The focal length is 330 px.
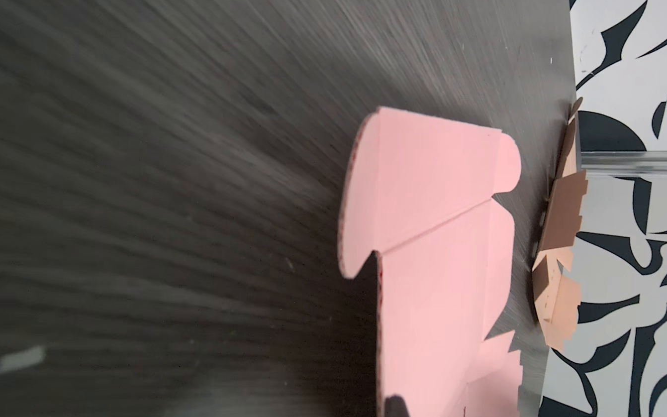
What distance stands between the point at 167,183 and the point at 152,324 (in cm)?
3.1

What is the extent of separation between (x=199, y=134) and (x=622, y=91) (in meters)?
0.699

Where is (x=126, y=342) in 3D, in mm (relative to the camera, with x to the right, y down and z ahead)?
(-46, 28, 80)

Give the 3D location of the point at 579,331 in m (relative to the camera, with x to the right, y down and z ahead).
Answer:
(0.482, 0.225, 0.584)

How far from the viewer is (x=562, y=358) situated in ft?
1.919

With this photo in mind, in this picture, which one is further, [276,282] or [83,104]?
[276,282]

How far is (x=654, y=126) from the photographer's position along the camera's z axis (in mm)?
547

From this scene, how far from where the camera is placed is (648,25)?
41.8 centimetres

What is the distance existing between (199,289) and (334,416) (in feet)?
0.266

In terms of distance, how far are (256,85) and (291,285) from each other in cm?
5.8

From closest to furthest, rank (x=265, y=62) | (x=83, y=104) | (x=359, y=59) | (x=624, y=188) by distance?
(x=83, y=104)
(x=265, y=62)
(x=359, y=59)
(x=624, y=188)

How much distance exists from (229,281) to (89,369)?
33 mm

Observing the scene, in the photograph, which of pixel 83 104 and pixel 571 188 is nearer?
pixel 83 104

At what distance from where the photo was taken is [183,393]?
0.090 meters

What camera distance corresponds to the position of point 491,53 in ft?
0.726

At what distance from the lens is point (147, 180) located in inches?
3.20

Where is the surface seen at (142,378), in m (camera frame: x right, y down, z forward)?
(-0.044, 0.038, 0.083)

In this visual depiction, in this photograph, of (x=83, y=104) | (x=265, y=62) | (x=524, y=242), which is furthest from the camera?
(x=524, y=242)

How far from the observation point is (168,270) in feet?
0.281

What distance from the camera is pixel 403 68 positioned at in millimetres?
147

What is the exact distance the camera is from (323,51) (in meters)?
0.115

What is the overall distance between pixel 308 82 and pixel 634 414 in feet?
2.435
